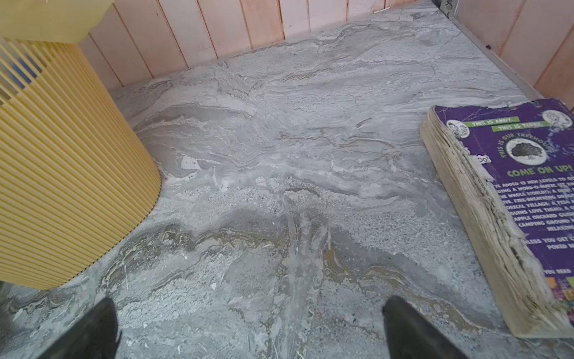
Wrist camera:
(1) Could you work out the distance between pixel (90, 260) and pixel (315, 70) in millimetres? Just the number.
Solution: 391
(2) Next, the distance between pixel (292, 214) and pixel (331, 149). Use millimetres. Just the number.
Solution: 95
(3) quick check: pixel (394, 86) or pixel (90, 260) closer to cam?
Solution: pixel (90, 260)
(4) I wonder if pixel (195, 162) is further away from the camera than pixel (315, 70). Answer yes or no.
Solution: no
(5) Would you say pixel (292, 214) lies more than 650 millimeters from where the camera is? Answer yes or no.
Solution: no
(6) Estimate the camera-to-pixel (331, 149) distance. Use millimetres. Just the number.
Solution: 358
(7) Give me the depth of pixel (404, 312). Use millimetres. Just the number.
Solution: 92
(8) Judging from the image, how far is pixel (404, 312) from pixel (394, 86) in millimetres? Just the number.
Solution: 359
